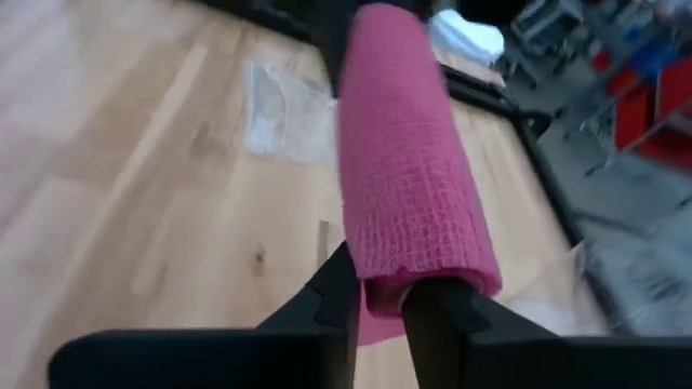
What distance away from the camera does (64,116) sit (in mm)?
306

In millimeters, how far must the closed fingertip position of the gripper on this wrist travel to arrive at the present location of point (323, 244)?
221

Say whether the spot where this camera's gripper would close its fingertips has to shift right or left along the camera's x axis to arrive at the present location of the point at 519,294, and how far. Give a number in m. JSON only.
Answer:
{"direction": "right", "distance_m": 0.176}

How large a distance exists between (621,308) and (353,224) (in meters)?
0.462

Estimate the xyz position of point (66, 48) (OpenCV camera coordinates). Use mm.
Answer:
(-289, -151, 355)

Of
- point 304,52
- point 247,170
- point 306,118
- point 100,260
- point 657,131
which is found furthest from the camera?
point 657,131

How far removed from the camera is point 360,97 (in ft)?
0.369

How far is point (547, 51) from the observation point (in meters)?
3.160

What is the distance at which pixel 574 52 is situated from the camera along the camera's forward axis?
10.463 feet

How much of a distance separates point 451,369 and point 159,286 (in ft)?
0.801

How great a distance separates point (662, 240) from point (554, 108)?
130.4 centimetres

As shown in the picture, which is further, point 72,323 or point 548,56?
point 548,56

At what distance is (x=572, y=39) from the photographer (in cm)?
315.8

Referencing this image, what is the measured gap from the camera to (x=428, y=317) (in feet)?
0.248

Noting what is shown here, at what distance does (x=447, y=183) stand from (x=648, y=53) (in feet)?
11.156

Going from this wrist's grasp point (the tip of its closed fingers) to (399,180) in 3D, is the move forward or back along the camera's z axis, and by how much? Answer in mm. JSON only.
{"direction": "back", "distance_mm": 18}

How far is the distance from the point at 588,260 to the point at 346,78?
47.3 cm

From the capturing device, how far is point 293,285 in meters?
0.290

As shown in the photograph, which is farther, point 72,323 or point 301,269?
point 301,269

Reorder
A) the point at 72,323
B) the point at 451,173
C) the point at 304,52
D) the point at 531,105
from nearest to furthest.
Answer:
the point at 451,173 → the point at 72,323 → the point at 304,52 → the point at 531,105

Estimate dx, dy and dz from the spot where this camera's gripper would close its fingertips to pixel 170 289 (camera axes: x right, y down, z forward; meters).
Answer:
(-0.140, 0.050, 0.143)

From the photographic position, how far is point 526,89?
3.038 meters

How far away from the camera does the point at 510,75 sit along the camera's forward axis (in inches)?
121.58

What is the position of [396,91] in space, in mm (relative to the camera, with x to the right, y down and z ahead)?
(15, -32, 108)

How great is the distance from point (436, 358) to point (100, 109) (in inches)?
14.69

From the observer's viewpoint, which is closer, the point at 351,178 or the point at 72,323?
the point at 351,178

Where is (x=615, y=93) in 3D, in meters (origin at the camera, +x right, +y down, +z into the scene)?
(2.062, -0.783, 2.661)
